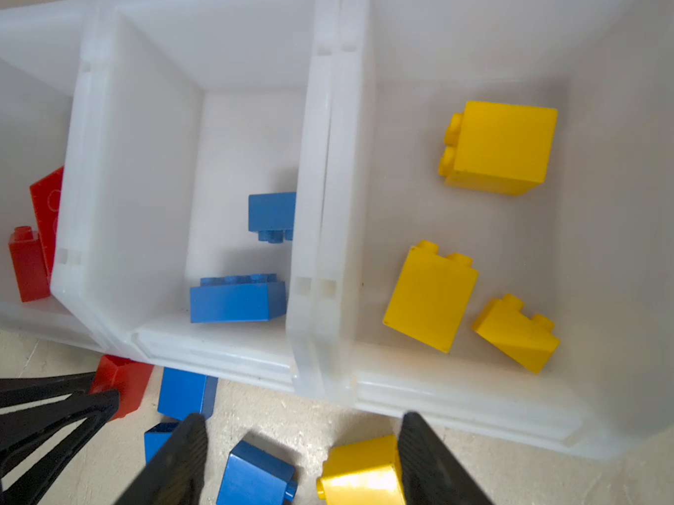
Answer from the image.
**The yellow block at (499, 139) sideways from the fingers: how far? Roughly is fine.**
4 inches to the right

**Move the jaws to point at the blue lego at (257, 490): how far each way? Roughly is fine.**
1 inch to the left, then 5 inches down

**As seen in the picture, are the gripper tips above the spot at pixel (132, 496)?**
yes

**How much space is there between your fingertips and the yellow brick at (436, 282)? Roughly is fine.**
4 inches

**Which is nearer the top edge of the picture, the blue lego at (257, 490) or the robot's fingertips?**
the robot's fingertips

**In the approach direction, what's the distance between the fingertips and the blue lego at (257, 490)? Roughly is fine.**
2 inches

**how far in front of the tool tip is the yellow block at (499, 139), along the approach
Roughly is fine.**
4 inches

